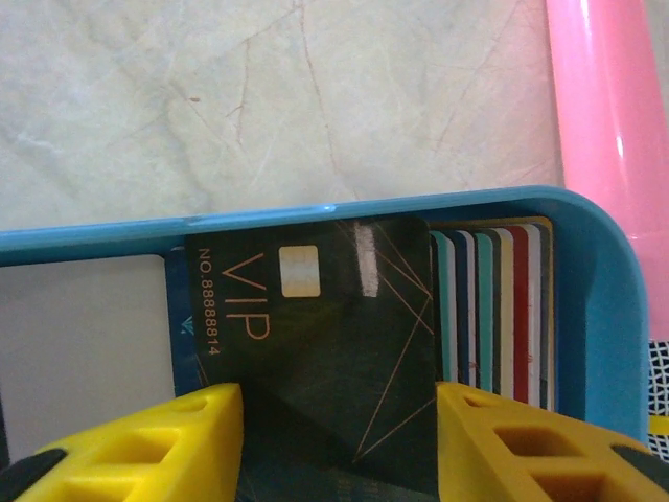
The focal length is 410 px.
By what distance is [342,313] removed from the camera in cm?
8.6

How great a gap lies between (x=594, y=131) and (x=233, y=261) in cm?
12.0

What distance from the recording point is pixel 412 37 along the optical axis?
12.2 centimetres

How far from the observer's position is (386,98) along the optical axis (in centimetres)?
12.1

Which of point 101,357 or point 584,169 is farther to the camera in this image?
point 584,169

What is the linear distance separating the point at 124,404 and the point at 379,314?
0.211 ft

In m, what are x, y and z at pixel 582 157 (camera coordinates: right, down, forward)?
(0.082, -0.031, 0.132)

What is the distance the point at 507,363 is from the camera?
0.101 meters

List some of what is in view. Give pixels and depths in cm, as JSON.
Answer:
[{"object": "blue tray", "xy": [314, 214], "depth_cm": 7.3}, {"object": "dark credit card", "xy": [324, 335], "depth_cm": 8.7}]

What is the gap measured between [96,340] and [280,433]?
0.048 m

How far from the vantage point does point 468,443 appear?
0.070 meters

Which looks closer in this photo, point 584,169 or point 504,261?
point 504,261

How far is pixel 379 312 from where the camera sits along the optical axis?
8.6cm

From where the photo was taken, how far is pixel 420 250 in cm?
8.4

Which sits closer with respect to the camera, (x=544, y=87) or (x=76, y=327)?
(x=76, y=327)

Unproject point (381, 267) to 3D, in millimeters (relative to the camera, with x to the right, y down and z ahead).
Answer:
(10, 3, 84)

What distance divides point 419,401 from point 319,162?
0.222 feet

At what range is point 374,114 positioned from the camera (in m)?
0.120
